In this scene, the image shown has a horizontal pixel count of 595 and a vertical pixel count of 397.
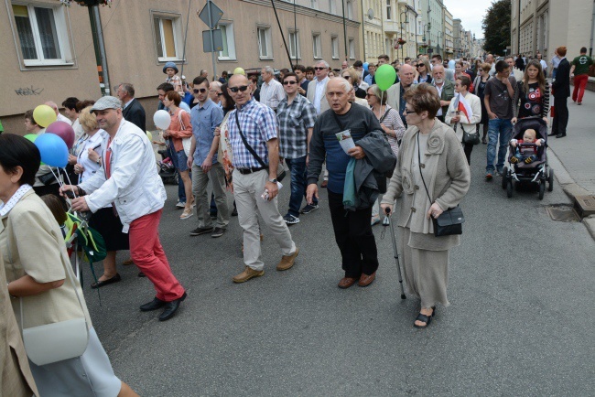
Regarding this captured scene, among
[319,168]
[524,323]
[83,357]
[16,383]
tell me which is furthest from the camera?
[319,168]

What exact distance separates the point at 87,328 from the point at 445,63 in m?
23.3

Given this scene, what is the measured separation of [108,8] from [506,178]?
1183 centimetres

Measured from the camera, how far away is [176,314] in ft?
14.8

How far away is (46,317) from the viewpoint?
2.35 m

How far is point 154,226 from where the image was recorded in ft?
14.1

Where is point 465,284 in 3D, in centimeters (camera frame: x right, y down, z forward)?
(158, 81, 465)

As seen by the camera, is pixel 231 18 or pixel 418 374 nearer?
pixel 418 374

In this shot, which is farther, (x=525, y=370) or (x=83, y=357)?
(x=525, y=370)

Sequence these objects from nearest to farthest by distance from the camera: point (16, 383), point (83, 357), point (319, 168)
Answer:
point (16, 383)
point (83, 357)
point (319, 168)

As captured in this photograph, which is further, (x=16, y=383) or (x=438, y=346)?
(x=438, y=346)

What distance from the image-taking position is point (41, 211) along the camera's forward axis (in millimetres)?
2316

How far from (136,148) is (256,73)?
360 inches

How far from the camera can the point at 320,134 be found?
460 centimetres

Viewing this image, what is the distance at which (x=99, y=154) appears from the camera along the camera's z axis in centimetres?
514

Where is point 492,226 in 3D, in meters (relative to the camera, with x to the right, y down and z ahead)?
(2.51, 0.36, 6.35)

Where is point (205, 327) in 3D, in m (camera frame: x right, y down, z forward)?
(-0.78, 1.10, 4.22)

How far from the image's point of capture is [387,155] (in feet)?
14.2

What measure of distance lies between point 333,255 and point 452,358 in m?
2.32

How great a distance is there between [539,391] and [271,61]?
2249 cm

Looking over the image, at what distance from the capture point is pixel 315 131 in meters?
4.62

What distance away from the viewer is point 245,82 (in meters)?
4.89

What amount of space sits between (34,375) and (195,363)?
1395 millimetres
